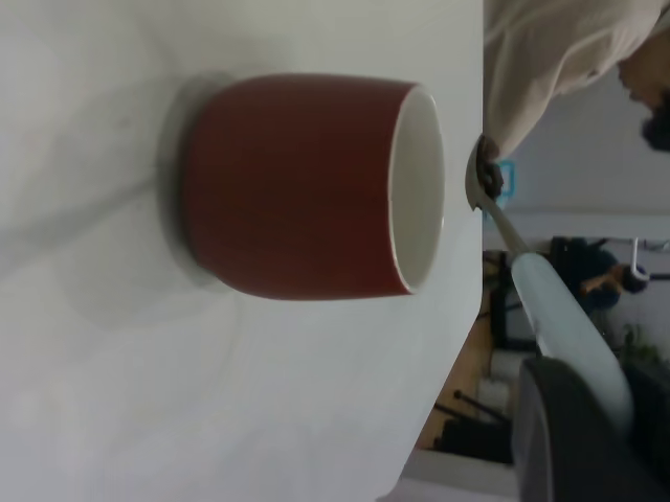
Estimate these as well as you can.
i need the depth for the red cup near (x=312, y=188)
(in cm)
22 cm from the camera.
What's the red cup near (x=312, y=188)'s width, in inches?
My estimate is 4 in.
